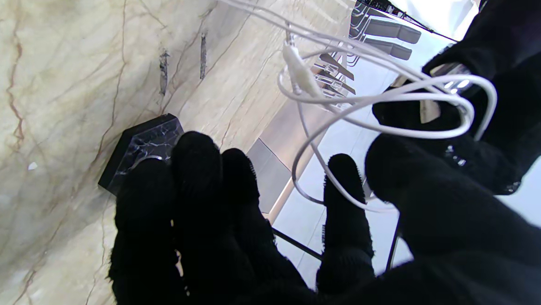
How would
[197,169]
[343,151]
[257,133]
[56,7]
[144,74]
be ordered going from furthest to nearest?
1. [343,151]
2. [257,133]
3. [144,74]
4. [56,7]
5. [197,169]

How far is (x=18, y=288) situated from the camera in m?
0.194

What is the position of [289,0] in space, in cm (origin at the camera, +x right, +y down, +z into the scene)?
(2.8, -22.9, 37.7)

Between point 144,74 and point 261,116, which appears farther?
point 261,116

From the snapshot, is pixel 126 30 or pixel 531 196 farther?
pixel 531 196

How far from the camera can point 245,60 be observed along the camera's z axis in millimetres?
350

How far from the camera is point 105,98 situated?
182 mm

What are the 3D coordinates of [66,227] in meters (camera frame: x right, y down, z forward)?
(-0.167, 0.061, 0.208)

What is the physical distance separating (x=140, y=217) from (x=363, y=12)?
1.264 meters

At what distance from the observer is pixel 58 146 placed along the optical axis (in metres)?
0.167

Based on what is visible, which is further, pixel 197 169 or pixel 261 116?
pixel 261 116

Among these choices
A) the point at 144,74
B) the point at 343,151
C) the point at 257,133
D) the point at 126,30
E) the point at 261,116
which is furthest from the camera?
the point at 343,151

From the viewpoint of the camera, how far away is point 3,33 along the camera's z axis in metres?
0.115

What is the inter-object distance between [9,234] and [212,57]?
220 mm

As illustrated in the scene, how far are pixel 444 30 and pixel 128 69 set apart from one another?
4.618 meters

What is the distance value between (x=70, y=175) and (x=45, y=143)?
0.120ft

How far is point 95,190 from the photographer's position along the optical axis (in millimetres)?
218

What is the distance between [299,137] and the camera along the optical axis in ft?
2.246

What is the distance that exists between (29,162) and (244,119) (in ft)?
1.072

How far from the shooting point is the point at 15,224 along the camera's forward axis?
16.7cm

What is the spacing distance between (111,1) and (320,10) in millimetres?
502

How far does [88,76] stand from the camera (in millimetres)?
162

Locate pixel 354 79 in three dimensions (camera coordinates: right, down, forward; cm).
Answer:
(30.9, -26.7, 92.6)
